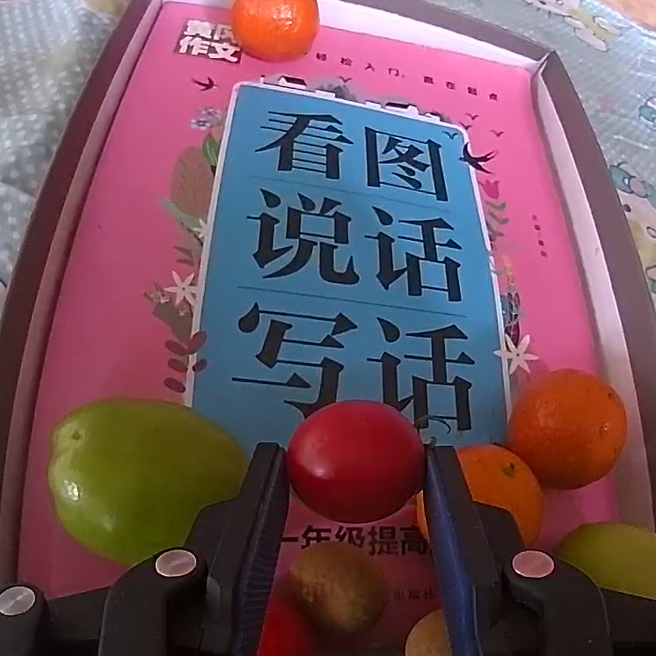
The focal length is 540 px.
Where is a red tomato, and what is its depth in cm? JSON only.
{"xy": [354, 458], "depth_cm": 11.0}
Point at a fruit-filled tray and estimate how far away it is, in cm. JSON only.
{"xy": [389, 216], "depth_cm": 21.3}
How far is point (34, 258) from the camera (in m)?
0.140
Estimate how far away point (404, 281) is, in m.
0.201
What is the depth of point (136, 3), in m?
0.196
